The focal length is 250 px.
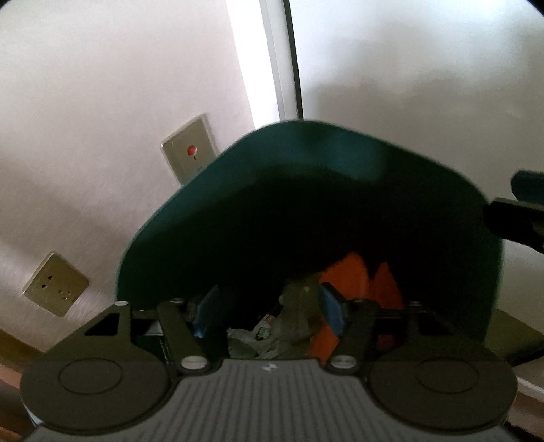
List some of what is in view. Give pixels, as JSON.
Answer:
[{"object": "dark green bin", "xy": [211, 204]}]

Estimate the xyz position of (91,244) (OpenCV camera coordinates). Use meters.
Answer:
(-0.329, 0.031, 0.373)

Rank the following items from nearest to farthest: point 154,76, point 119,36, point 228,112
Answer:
point 119,36 → point 154,76 → point 228,112

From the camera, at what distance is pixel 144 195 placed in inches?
16.99

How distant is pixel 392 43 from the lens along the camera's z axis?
0.965 ft

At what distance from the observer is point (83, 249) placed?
0.363 meters

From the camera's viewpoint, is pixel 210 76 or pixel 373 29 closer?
pixel 373 29

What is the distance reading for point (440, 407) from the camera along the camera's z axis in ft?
0.122

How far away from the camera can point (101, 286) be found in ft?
1.367

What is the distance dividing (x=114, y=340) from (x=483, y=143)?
1.592 feet

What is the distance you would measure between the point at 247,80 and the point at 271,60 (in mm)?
78

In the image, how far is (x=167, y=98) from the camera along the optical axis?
38.0 cm

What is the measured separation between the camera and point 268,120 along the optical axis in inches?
21.38

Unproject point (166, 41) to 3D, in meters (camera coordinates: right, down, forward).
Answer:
(-0.181, -0.310, 0.316)

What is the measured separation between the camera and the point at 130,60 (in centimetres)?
29.0

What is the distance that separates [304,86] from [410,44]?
0.814 feet

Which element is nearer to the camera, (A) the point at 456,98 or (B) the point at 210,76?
(A) the point at 456,98

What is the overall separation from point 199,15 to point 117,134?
25.8 cm
